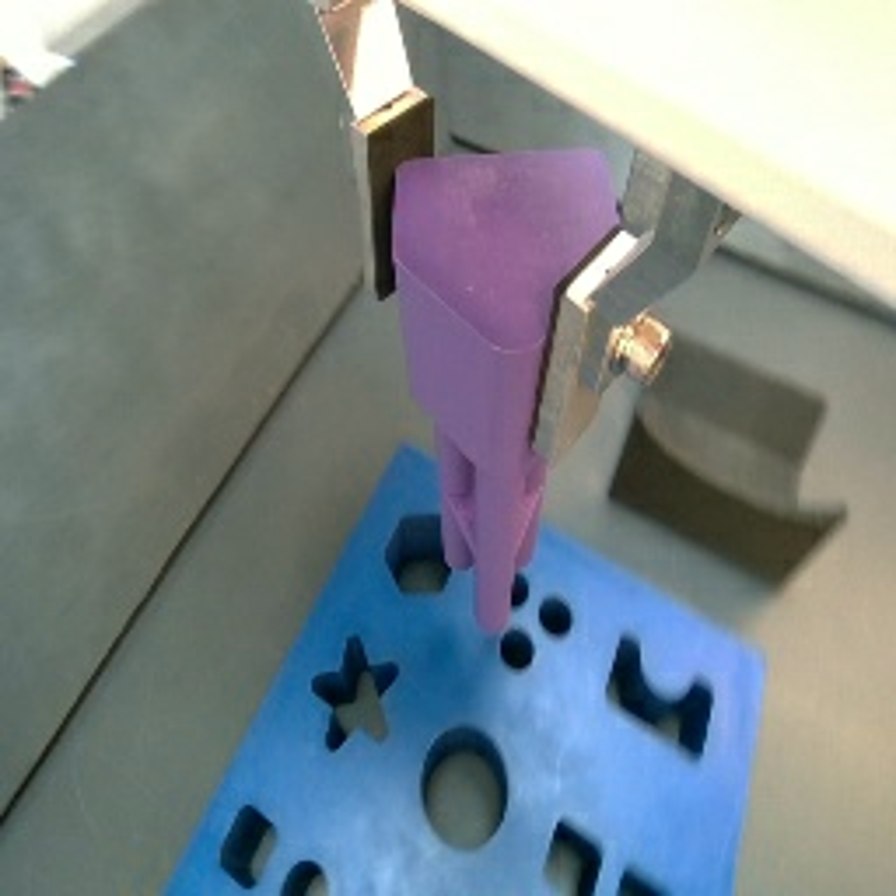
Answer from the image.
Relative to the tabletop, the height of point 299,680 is 5 cm.
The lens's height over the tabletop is 34 cm.
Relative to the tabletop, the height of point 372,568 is 5 cm.
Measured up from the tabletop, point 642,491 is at 2 cm.
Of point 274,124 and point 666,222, point 666,222 is higher.
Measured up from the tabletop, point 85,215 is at 14 cm.
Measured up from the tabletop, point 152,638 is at 0 cm.
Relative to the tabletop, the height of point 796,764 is 0 cm.
